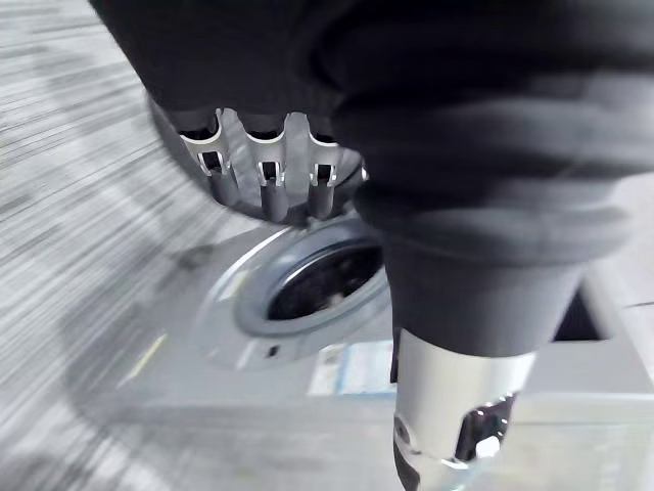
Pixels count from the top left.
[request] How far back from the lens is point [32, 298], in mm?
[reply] The depth is 511 millimetres.
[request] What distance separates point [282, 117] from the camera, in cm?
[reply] Somewhere near 12.8 centimetres.
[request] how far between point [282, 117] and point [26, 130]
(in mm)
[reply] It comes to 698 millimetres.
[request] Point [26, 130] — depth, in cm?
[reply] Depth: 54.6 centimetres.
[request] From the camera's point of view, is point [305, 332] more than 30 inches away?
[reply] No
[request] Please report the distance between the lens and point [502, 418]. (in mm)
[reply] Point [502, 418] sits about 81 millimetres away.
